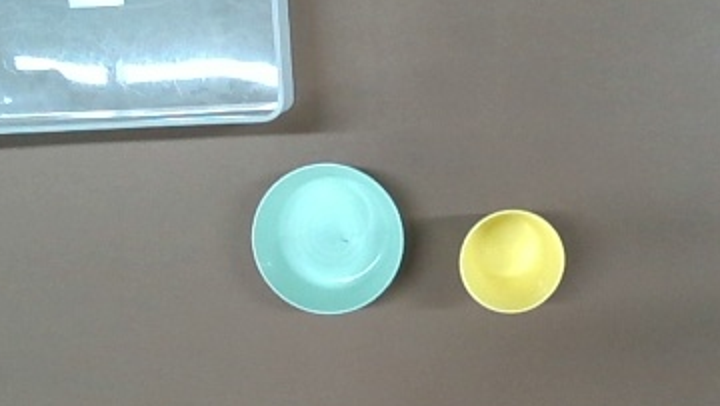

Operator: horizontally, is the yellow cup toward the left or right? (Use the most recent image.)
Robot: right
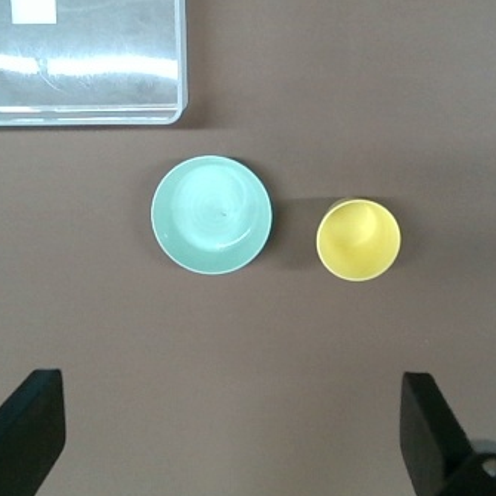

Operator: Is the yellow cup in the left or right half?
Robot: right
